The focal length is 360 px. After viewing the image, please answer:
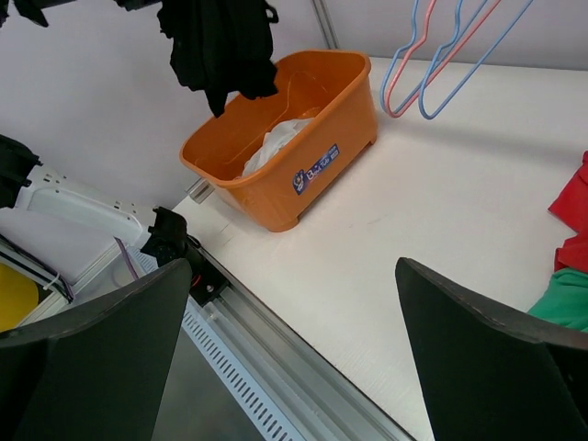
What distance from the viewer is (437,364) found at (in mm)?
108

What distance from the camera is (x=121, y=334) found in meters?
0.093

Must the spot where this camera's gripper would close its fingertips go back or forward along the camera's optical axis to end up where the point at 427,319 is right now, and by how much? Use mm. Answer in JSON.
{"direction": "back", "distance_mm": 33}

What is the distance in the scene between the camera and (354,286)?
570mm

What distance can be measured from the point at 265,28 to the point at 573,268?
500mm

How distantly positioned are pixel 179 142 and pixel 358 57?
496 mm

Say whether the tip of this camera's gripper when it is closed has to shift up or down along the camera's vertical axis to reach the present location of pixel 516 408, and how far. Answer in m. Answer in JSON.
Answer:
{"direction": "down", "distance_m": 0.019}

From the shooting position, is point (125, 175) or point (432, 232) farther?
point (125, 175)

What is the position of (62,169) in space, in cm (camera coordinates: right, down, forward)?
(-50.6, -12.1, 77.1)

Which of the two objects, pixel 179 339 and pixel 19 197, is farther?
pixel 179 339

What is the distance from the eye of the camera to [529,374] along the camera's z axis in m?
0.066

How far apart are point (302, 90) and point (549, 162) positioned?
0.540m

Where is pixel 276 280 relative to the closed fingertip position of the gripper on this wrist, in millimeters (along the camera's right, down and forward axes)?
(-32, 81, 490)

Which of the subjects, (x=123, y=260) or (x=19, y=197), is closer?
(x=19, y=197)

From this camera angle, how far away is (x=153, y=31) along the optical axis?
78.6 cm

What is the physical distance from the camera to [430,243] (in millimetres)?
564

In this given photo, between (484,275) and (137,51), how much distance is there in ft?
2.661

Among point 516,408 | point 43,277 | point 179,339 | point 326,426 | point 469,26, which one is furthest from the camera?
point 43,277

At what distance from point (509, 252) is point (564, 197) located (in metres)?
0.115

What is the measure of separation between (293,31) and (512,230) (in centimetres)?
81.4

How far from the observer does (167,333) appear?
0.125 m

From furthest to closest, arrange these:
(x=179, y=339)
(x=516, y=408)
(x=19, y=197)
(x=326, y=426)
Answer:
1. (x=179, y=339)
2. (x=19, y=197)
3. (x=326, y=426)
4. (x=516, y=408)

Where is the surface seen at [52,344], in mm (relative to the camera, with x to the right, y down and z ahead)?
(-46, 23, 67)

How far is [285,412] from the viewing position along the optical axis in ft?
1.591

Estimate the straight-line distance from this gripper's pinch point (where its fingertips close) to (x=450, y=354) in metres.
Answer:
0.070

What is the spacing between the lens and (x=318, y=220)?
69.3 centimetres

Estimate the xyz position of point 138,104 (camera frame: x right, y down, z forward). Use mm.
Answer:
(-363, -280, 824)
